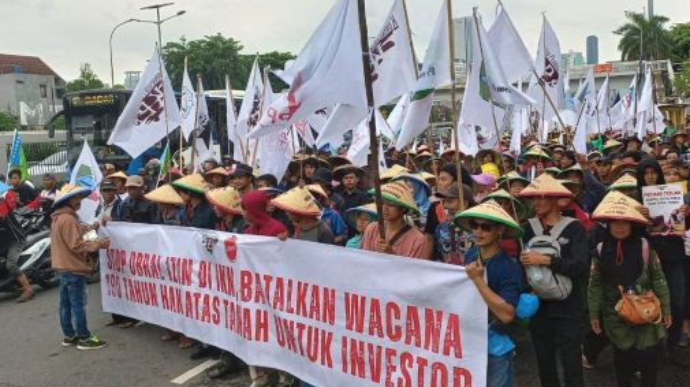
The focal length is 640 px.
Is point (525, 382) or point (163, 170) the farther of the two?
point (163, 170)

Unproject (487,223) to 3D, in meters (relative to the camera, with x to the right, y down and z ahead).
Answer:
(0.77, 0.16, 3.48)

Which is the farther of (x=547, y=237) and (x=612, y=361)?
(x=612, y=361)

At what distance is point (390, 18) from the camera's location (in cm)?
573

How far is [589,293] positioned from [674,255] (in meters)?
1.23

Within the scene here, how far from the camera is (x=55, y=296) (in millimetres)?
8226

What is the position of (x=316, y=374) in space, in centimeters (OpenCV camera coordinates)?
(-19, 120, 429)

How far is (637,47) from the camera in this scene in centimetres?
6152

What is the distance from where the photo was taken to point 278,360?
15.1ft

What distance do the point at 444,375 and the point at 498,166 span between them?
5592 millimetres

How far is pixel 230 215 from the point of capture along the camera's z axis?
547 centimetres

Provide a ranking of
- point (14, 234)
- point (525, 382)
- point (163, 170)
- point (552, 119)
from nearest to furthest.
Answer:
1. point (525, 382)
2. point (14, 234)
3. point (163, 170)
4. point (552, 119)

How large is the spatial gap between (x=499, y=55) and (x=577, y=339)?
15.6 ft

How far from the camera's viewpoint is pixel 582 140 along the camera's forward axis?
11091mm

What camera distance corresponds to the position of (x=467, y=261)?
4063 millimetres

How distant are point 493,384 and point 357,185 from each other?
12.9ft

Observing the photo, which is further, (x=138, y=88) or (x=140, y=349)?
(x=138, y=88)

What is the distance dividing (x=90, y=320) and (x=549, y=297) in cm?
521

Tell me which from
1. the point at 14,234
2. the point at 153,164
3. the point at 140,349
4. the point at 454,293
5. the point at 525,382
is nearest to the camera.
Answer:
the point at 454,293

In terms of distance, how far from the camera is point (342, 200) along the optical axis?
7.06m

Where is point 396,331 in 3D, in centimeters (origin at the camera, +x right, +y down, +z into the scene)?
(31, 82, 382)

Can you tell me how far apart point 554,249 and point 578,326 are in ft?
1.82

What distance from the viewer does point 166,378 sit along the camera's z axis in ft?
17.3
